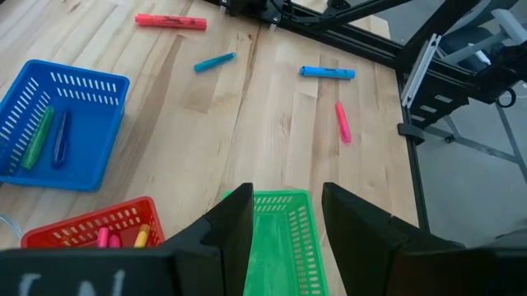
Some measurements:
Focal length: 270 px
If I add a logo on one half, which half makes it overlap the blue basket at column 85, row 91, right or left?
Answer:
Left
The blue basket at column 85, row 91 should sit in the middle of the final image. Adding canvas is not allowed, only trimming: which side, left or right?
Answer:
Right
